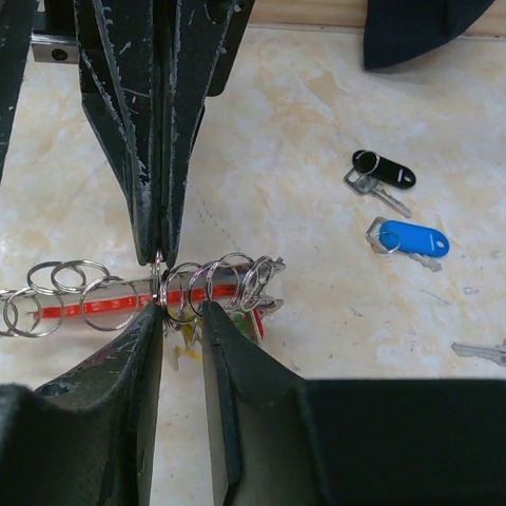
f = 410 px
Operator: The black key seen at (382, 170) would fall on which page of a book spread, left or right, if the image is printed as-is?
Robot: Right.
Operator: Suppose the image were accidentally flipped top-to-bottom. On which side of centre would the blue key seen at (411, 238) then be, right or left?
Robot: Right.
